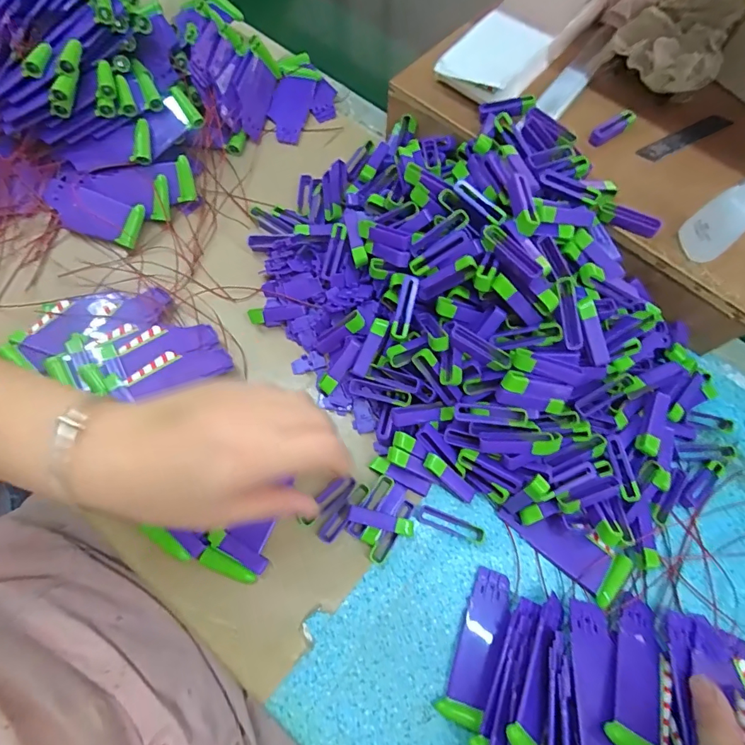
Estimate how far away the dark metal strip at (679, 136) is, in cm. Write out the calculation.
Opposite edges: (641, 157), (725, 118)
True size ≈ 7.9 cm
Apparent size = sqrt((725 - 641)^2 + (157 - 118)^2) = 93 px
Focal length ≈ 440 px
Depth = focal length * true size / apparent size = 440 * 7.9 / 93 = 37.4 cm
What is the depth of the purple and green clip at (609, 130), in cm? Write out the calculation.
Opposite edges: (588, 142), (635, 114)
True size ≈ 4.6 cm
Apparent size = sqrt((635 - 588)^2 + (142 - 114)^2) = 55 px
Depth = focal length * true size / apparent size = 440 * 4.6 / 55 = 36.8 cm
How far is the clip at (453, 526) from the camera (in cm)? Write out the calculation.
Opposite edges: (415, 510), (483, 538)
True size ≈ 5.2 cm
Apparent size = sqrt((483 - 415)^2 + (538 - 510)^2) = 74 px
Depth = focal length * true size / apparent size = 440 * 5.2 / 74 = 30.9 cm
